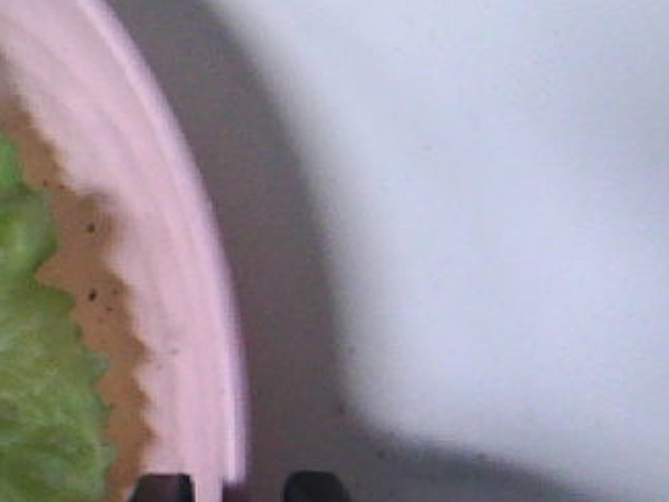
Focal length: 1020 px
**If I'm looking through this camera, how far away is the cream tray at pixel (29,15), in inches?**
I'd say 6.5 in.

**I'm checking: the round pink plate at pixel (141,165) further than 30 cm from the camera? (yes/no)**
no

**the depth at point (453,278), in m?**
That's 0.151 m.

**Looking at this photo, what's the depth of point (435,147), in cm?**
Roughly 15.5 cm.

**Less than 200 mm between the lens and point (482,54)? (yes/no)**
yes

